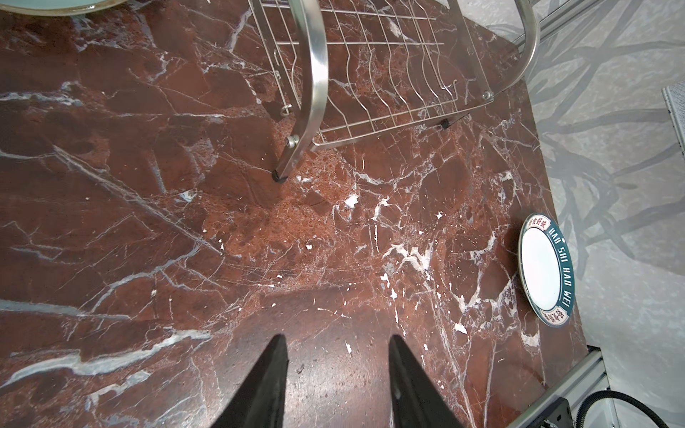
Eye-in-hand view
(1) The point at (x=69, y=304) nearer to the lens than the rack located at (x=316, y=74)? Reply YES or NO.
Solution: NO.
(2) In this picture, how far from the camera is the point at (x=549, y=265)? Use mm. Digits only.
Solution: 498
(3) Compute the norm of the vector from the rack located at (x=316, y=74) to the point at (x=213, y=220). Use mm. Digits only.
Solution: 159
